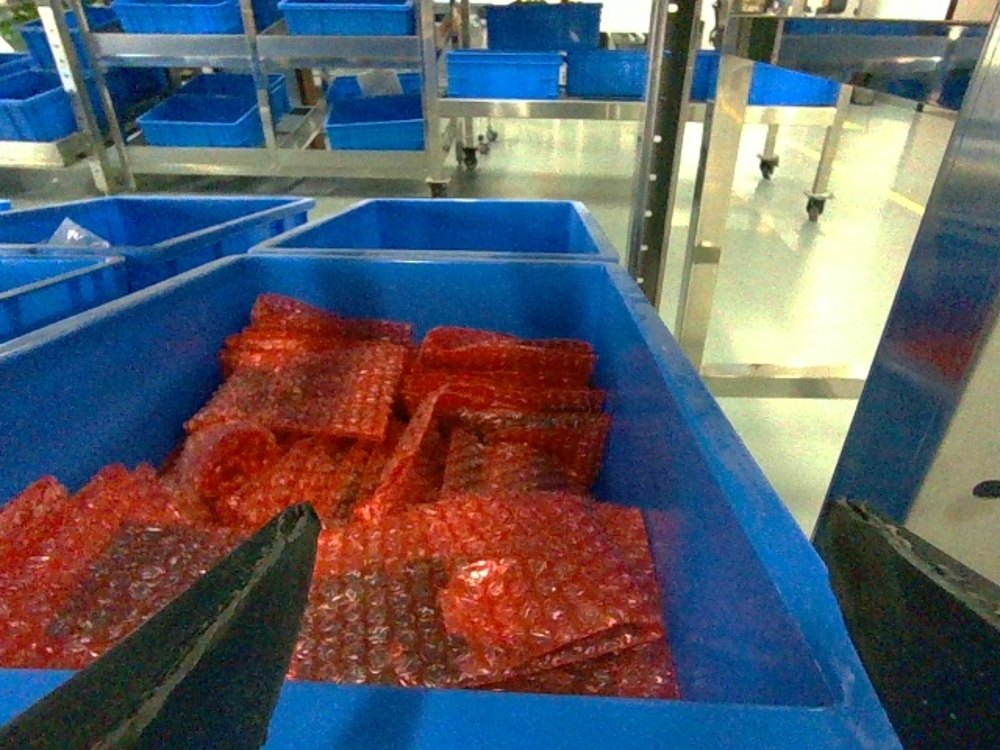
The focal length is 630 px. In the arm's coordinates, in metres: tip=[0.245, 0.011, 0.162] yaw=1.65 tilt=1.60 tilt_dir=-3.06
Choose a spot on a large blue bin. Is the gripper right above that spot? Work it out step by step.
Large blue bin: pixel (102, 391)
Spot straight below the gripper: (551, 724)
Error right in the picture ≈ -0.255 m
Error up in the picture ≈ 0.244 m
Picture right, in the arm's axes = (cos(yaw), sin(yaw)) = (cos(1.65), sin(1.65)) = (-0.079, 0.997)
Picture up, in the arm's axes = (-sin(yaw), cos(yaw)) = (-0.997, -0.079)
Move = error right × picture right + error up × picture up = -0.255 × (-0.079, 0.997) + 0.244 × (-0.997, -0.079) = (-0.223, -0.274) m
New position = tip + move = (0.245, 0.011) + (-0.223, -0.274) = (0.022, -0.263) m
Distance to move = √((-0.223)² + (-0.274)²) = 0.353 m
Lined up (within 0.02 m)? 0.353 ≥ 0.02, so no
